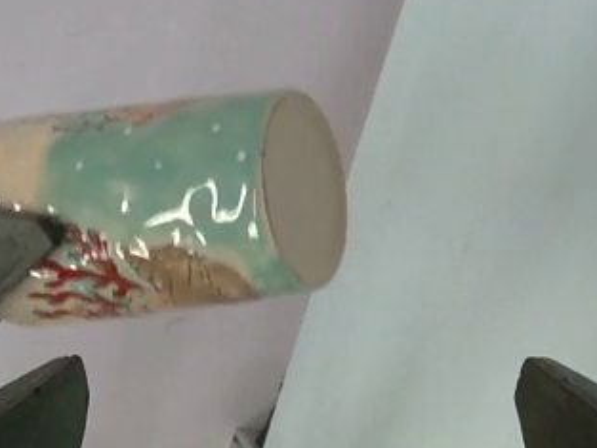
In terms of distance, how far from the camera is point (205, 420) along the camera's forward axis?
2.955 ft

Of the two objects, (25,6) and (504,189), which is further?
(25,6)

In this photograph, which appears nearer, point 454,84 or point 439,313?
point 439,313

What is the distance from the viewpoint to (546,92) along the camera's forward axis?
0.563 metres

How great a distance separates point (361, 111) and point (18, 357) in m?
0.477

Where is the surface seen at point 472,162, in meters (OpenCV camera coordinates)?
(0.144, -0.050, 0.623)

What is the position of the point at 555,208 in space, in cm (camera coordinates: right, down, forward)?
(17.9, -1.0, 51.9)

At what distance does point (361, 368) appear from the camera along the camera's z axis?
0.700 m

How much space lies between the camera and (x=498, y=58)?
62.7cm

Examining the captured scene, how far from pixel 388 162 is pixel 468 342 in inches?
9.55

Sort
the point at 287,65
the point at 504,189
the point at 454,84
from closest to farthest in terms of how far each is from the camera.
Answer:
the point at 504,189 < the point at 454,84 < the point at 287,65

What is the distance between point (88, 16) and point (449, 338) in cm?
47.4

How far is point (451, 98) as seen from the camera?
0.679 meters

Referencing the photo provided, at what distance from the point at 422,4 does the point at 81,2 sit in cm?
34.0

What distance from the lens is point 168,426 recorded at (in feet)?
2.905

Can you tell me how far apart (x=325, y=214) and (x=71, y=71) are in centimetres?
56.5

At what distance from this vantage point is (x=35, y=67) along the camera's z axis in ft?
2.463

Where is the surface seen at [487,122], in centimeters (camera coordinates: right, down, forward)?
(15.5, -8.2, 61.8)

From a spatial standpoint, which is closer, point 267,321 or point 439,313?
point 439,313

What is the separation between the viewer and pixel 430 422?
22.99 inches

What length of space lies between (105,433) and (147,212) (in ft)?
2.211

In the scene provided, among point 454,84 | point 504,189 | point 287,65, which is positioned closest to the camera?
point 504,189

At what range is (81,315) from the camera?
0.287 metres
